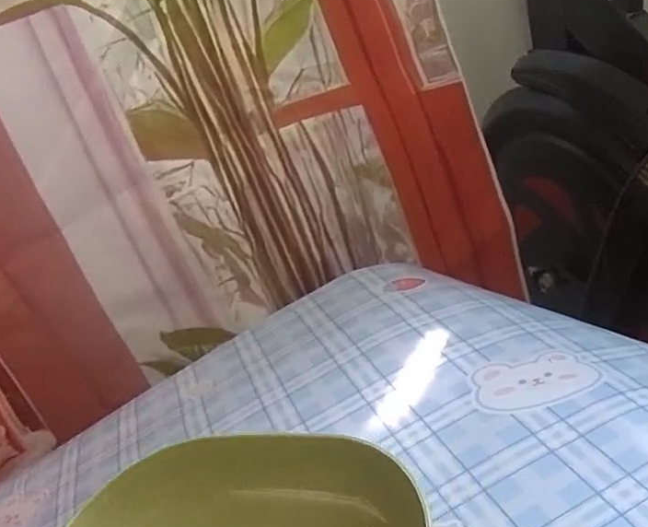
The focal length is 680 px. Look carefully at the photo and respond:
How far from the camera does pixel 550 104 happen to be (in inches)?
27.13

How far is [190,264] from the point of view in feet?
2.037

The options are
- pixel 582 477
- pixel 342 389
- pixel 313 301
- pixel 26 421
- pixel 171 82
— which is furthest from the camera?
pixel 26 421

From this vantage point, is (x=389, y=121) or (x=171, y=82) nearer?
(x=171, y=82)

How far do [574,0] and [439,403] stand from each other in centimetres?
44.6

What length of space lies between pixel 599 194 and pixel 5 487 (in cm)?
61.4

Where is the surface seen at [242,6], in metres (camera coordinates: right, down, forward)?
(-0.073, -0.223, 0.564)

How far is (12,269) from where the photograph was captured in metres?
0.571

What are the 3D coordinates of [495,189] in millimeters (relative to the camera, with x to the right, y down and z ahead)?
(169, -78, 680)

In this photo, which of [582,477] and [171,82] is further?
[171,82]

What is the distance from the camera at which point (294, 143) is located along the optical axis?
2.005 feet

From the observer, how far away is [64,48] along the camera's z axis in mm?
532

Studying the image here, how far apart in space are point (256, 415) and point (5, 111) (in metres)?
0.343

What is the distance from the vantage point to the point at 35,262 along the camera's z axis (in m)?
0.576

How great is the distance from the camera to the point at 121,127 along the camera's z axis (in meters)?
0.568

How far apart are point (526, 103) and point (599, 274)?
0.205 metres

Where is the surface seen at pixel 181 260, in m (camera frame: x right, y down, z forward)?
(-0.128, -0.006, 0.616)

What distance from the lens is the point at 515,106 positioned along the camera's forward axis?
74.3 cm

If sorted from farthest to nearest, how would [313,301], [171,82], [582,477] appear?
1. [171,82]
2. [313,301]
3. [582,477]

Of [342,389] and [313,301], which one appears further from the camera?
[313,301]

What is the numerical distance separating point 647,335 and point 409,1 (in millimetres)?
411

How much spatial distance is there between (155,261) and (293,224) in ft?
0.422

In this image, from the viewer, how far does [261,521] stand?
7.60 inches
